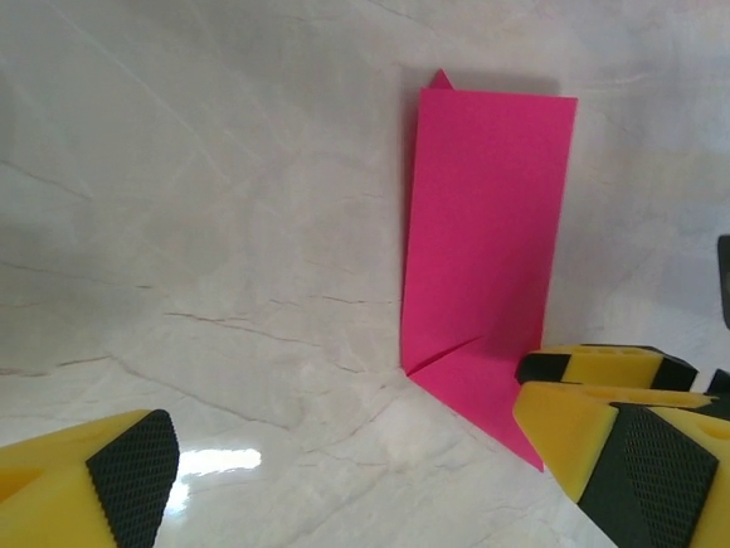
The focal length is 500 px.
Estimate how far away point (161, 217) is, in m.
0.115
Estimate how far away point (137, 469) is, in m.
0.080
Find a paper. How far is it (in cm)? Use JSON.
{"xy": [491, 163], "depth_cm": 18.5}
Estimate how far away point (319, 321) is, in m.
0.152
